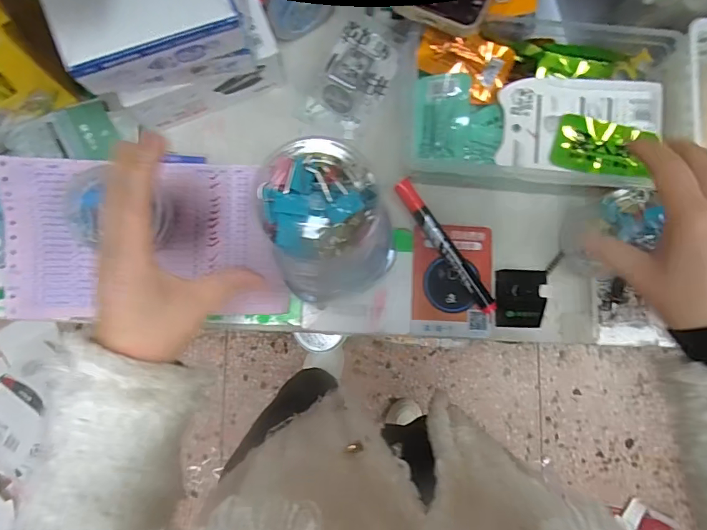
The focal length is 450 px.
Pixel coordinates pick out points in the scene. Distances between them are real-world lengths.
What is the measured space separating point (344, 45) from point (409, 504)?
1.328 ft

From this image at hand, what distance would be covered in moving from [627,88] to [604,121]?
0.128 feet

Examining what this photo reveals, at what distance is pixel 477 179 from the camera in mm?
409

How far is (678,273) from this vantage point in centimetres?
27.3

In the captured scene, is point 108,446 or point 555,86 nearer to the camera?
point 108,446

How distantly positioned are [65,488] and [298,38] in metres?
0.403

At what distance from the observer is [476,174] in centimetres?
40.5

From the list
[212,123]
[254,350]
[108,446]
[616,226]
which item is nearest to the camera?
[108,446]

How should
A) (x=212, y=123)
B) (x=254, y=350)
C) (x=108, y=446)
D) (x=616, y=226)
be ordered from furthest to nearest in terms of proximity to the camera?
1. (x=254, y=350)
2. (x=212, y=123)
3. (x=616, y=226)
4. (x=108, y=446)

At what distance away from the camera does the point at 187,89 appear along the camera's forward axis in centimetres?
38.1

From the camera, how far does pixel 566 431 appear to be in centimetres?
132.0

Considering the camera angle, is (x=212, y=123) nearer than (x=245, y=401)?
Yes

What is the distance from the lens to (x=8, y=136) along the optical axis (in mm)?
395

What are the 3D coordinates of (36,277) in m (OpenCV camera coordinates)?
(-0.276, 0.011, 0.396)

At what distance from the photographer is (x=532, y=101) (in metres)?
0.406

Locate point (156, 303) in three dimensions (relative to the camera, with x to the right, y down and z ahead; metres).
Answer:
(-0.119, 0.023, 0.274)

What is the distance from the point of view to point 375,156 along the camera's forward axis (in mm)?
432

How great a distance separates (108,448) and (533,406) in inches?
50.79

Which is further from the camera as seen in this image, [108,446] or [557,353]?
[557,353]

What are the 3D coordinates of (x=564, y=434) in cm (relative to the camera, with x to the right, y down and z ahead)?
(61.2, 49.2, 132.0)

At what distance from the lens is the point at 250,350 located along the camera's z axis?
51.39 inches

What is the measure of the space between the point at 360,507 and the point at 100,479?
15.7 centimetres

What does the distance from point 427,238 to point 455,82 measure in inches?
5.51
